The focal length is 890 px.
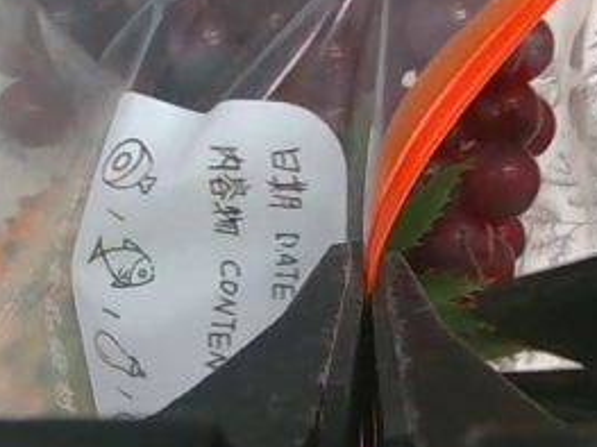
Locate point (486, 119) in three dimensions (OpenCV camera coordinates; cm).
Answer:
(4.7, -2.6, 21.8)

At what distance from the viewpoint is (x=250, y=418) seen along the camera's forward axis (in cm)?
8.1

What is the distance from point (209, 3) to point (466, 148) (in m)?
0.072

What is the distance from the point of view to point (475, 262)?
8.51 inches

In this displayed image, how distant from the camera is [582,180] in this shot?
38.9cm

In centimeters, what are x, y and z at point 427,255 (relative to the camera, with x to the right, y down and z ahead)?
(3.1, 0.7, 21.2)

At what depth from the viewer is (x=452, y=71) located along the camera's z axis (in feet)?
0.457

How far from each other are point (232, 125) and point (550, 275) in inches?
2.67

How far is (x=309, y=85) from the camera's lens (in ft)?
0.559

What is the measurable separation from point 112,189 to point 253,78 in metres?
0.034

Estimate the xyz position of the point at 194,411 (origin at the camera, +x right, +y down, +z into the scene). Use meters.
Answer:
(-0.009, 0.017, 0.084)

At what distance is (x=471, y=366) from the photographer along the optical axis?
94mm

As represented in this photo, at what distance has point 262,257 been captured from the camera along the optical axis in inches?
6.33

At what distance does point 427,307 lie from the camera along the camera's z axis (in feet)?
0.376

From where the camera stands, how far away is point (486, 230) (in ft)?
0.720

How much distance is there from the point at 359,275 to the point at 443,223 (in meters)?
0.090

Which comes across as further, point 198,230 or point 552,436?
point 198,230

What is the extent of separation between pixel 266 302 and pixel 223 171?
25mm
